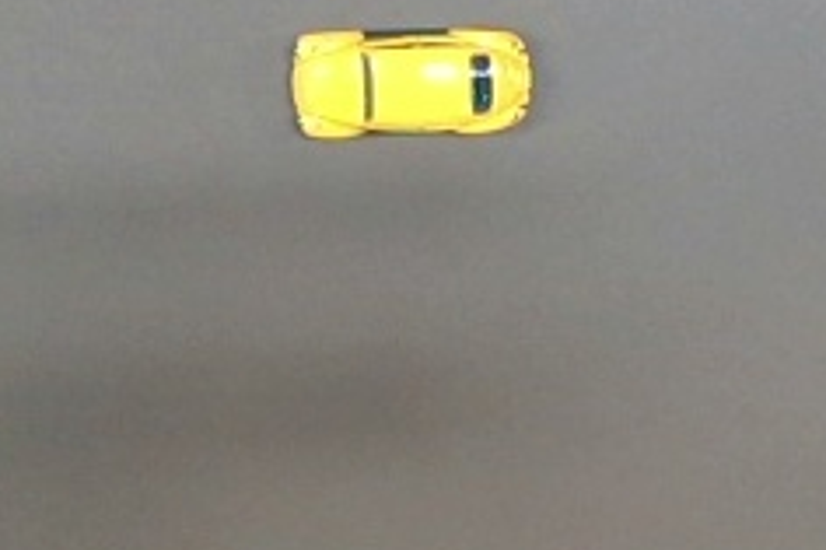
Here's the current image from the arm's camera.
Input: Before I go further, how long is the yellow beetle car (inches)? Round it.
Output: 4 inches
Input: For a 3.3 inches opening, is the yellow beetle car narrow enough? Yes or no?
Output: yes
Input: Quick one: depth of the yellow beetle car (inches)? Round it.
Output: 23 inches
